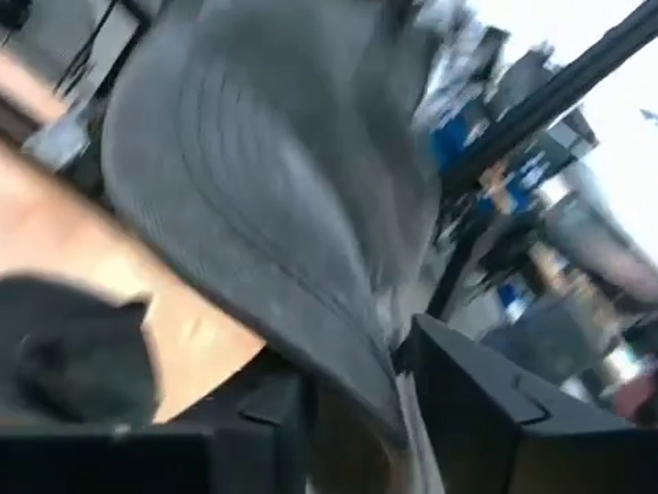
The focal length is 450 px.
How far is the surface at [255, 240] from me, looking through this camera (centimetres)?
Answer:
10.4 centimetres.
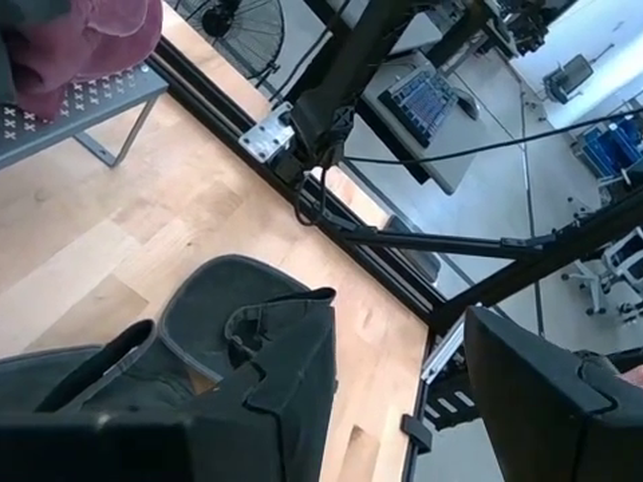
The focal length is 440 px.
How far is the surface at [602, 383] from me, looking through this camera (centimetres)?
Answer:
6.3 centimetres.
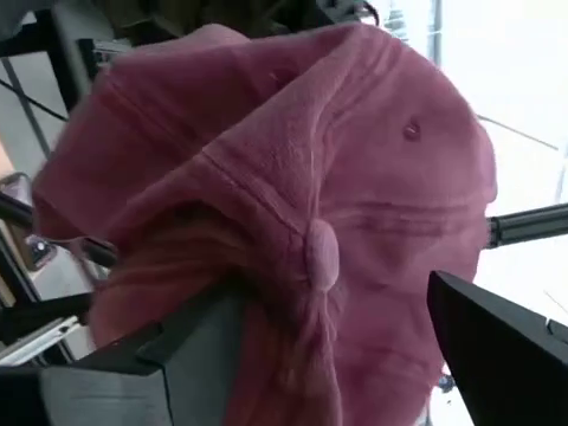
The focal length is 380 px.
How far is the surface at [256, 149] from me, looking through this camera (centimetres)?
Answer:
10.0 centimetres.
